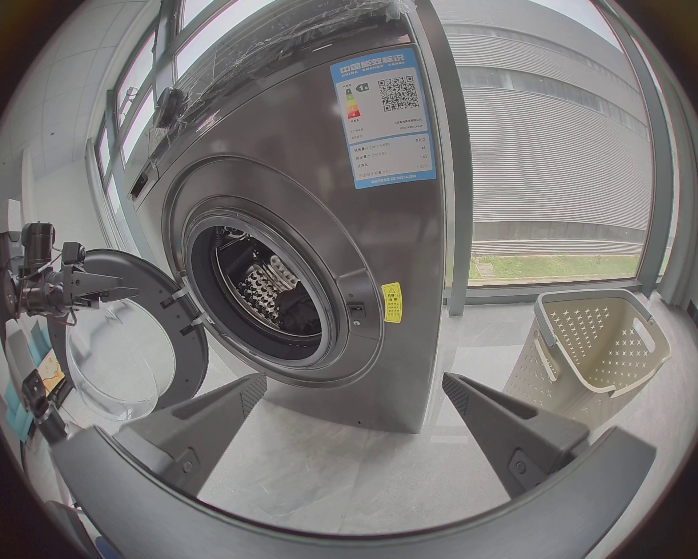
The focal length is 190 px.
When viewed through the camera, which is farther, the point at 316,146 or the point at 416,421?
the point at 416,421

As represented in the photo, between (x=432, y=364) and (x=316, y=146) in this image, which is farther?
(x=432, y=364)

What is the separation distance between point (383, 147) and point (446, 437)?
63.9cm

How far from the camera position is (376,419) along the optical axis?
39.8cm

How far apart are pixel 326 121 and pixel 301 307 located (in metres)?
0.358

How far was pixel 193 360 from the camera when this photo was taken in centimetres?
35.2

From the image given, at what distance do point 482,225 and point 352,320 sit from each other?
0.747 m

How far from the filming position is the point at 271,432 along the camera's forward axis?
1.585 ft

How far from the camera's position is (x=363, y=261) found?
0.188 meters

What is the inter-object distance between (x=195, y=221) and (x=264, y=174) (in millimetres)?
164

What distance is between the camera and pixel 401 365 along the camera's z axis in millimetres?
257

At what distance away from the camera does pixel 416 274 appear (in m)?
0.177

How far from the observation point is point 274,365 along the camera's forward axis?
401mm

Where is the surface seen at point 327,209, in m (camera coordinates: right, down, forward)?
(-0.020, -0.065, 0.169)

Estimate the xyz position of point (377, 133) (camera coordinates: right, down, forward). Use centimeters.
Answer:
(2.2, -11.3, 12.3)

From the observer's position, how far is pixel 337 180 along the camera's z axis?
0.151 meters

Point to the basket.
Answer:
[582,342]

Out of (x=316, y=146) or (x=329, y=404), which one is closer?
(x=316, y=146)
